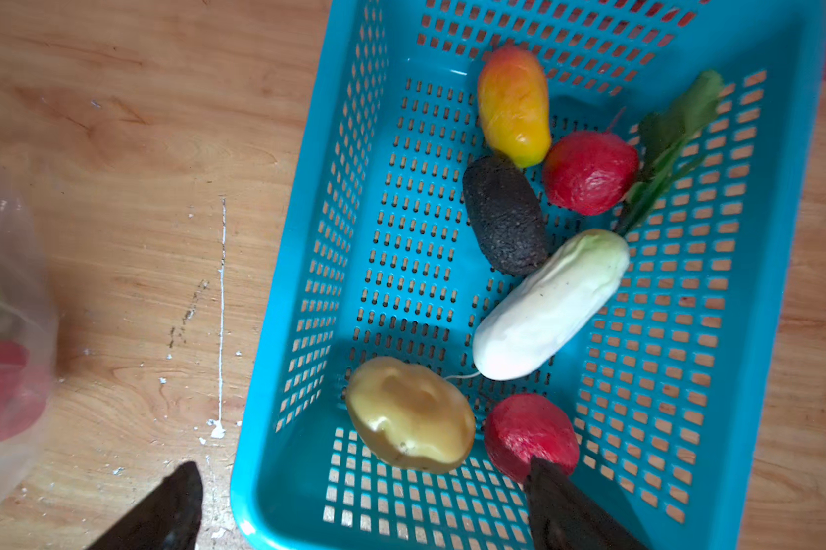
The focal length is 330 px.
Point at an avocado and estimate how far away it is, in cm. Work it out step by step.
Position in the image: (505, 215)
Opposite edges: (479, 158), (532, 271)
Size in the image = √((532 - 479)² + (271 - 158)²) = 125 px
Physical size ≈ 8.6 cm
Distance = focal length × physical size / size in the image = 330 × 8.6 / 125 = 22.7 cm
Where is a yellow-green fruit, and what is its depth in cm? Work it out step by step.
Position in the image: (410, 413)
Opposite edges: (350, 379), (467, 455)
Size in the image = √((467 - 350)² + (455 - 379)²) = 140 px
Physical size ≈ 9.0 cm
Distance = focal length × physical size / size in the image = 330 × 9.0 / 140 = 21.2 cm
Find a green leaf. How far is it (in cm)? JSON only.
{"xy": [677, 122], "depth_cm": 21.0}
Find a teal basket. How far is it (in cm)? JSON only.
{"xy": [286, 493], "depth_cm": 18.5}
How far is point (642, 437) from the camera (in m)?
0.224
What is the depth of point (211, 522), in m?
0.270
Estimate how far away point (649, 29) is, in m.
0.220
